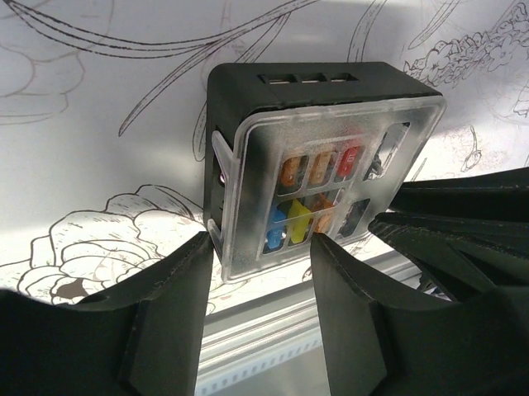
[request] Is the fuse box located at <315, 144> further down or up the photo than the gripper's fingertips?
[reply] up
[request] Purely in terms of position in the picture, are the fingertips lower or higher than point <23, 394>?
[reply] higher
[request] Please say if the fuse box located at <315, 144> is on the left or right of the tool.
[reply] right
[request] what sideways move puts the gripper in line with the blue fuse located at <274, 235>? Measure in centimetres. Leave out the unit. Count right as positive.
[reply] 1
